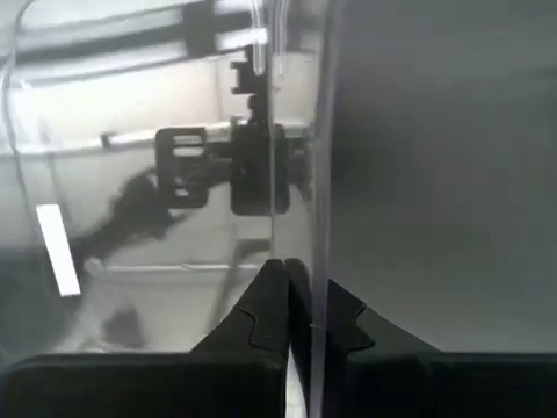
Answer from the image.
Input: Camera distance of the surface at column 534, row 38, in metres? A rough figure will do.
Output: 0.14 metres.
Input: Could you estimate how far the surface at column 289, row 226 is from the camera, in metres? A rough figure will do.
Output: 0.15 metres.
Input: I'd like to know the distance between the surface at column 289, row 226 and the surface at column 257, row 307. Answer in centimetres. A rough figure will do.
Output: 8 centimetres.
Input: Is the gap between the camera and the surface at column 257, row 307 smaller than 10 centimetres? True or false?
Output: True.
